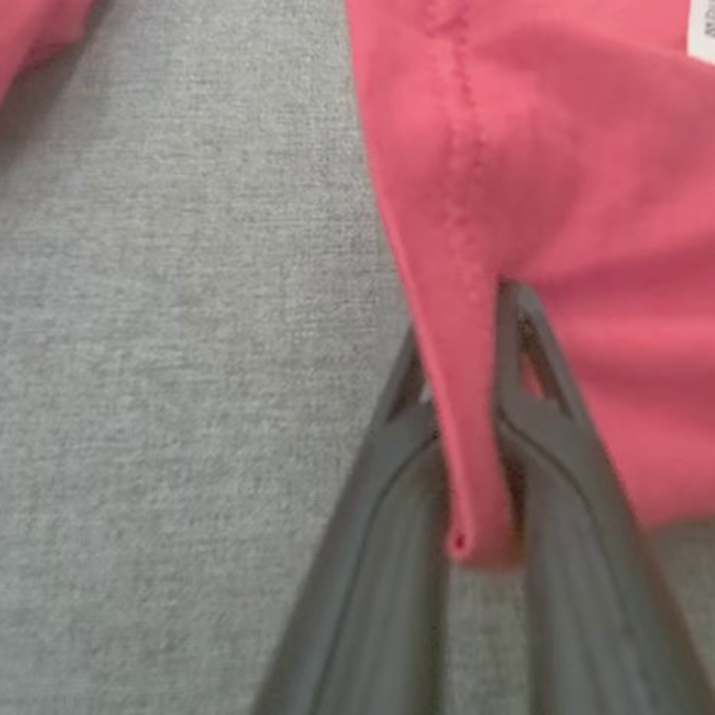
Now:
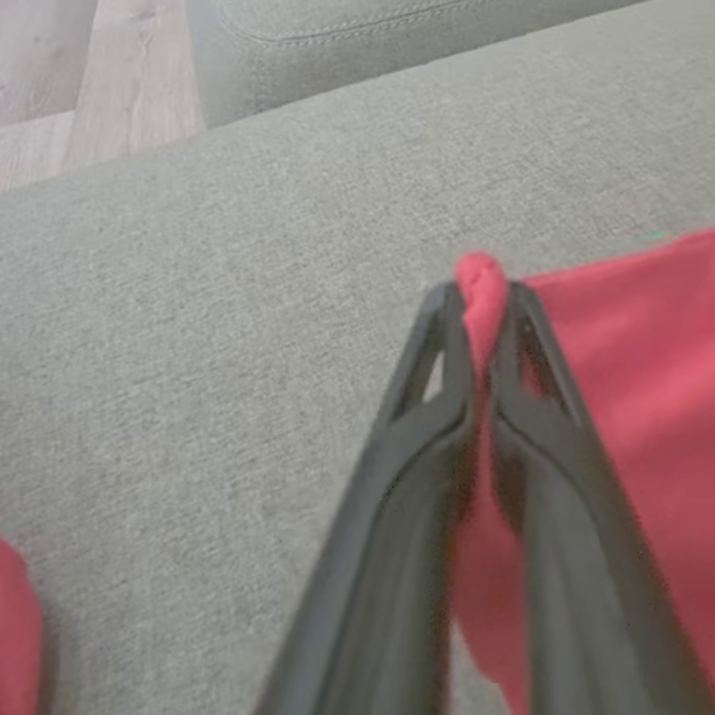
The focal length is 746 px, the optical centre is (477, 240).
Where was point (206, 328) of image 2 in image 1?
out of view
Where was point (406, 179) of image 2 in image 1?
out of view
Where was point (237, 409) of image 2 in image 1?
out of view
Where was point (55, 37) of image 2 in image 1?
out of view
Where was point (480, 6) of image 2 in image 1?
out of view
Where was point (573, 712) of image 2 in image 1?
on the gripper
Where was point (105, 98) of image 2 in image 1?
out of view
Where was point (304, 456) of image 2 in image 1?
out of view
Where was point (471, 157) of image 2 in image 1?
out of view
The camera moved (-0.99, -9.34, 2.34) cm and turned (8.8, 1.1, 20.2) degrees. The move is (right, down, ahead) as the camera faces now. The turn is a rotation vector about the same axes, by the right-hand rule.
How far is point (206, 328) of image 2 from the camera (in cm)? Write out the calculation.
Same point in image 1: out of view, so can't triangulate
Depth ≈ 23.7 cm
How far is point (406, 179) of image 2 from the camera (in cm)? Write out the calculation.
Same point in image 1: out of view, so can't triangulate
Depth ≈ 28.6 cm
